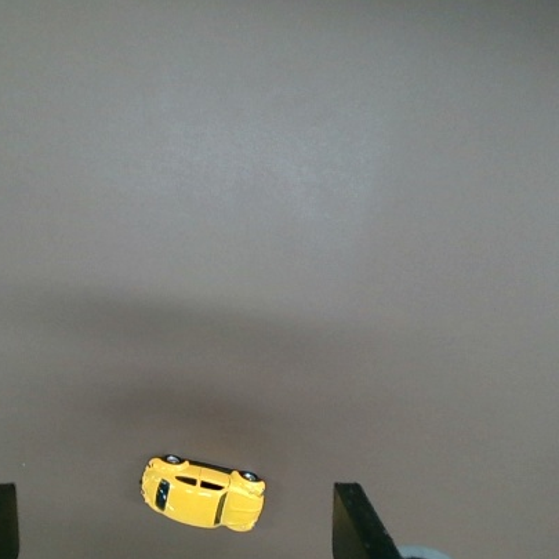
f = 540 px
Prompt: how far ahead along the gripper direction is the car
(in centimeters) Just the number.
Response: 26.2

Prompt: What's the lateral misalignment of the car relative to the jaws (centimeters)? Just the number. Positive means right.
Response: 0.5

